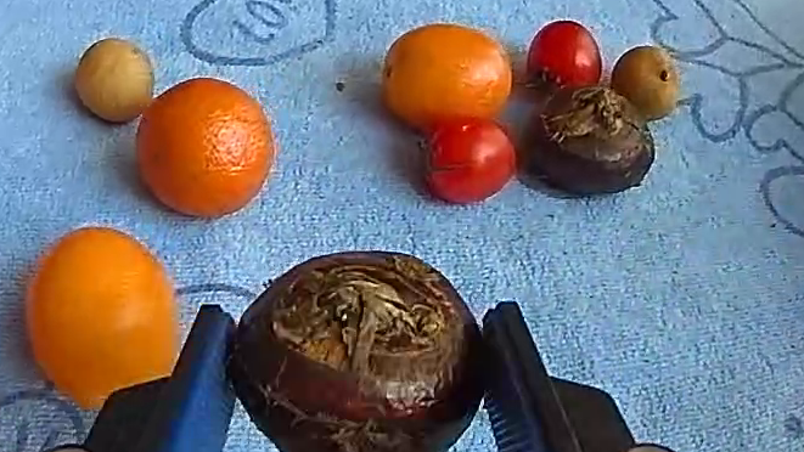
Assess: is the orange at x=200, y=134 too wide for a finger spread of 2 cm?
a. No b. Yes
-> b.
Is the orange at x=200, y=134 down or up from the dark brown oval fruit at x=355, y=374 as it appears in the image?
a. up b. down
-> a.
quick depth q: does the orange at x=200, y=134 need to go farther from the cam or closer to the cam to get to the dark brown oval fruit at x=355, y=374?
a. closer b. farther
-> a.
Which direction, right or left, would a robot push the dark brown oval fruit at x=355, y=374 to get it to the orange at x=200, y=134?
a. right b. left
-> b.
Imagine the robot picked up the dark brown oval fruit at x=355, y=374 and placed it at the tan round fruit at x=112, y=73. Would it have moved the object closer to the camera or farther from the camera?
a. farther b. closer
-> a.
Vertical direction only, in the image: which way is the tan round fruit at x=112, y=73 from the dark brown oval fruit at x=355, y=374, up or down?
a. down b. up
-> b.
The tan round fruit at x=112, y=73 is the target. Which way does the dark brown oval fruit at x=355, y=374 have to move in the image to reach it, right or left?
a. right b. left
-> b.
